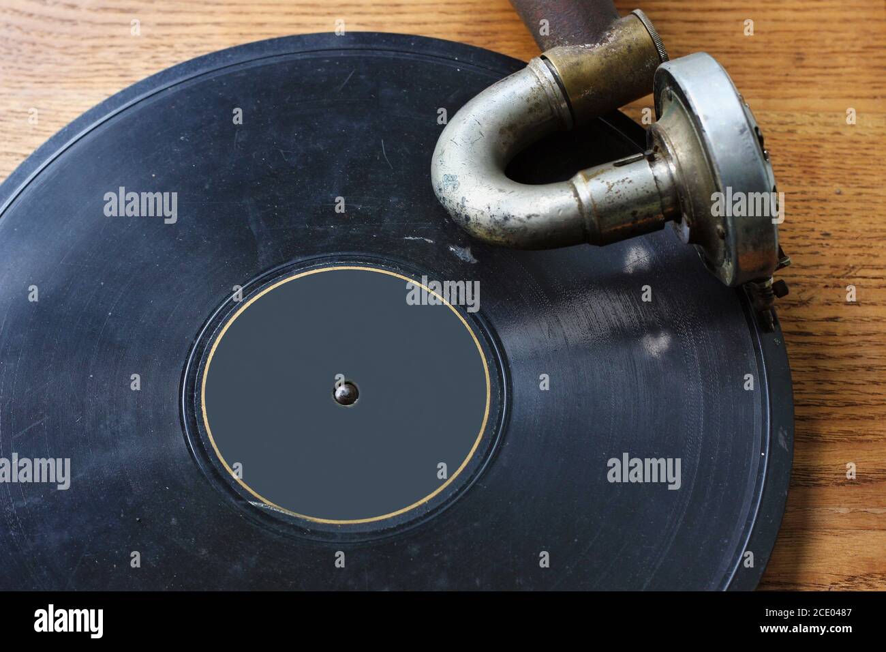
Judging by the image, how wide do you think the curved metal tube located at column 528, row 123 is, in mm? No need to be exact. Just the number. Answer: 54
